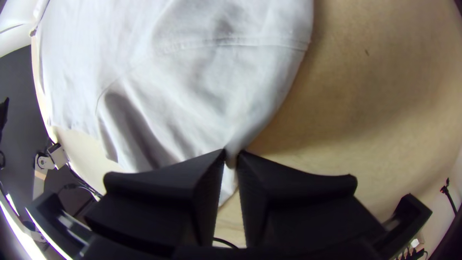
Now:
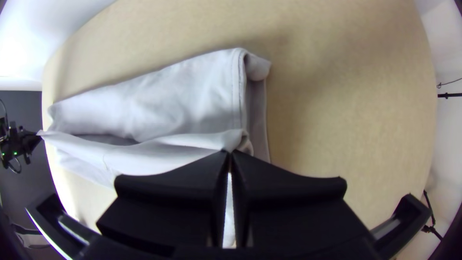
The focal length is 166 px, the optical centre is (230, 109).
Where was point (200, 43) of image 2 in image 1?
out of view
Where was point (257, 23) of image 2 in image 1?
out of view
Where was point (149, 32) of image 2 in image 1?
out of view
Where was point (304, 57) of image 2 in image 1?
out of view
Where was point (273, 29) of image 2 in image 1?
out of view
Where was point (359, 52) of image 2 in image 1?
out of view
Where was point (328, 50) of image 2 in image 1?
out of view
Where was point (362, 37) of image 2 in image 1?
out of view
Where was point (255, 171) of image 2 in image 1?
on the gripper
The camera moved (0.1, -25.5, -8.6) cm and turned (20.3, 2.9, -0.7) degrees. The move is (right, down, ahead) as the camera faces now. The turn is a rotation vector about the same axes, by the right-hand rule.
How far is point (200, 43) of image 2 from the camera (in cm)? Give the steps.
Match in image 1: out of view, so can't triangulate
Estimated depth ≈ 17.4 cm
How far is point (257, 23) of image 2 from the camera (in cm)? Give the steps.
Match in image 1: out of view, so can't triangulate
Estimated depth ≈ 16.0 cm
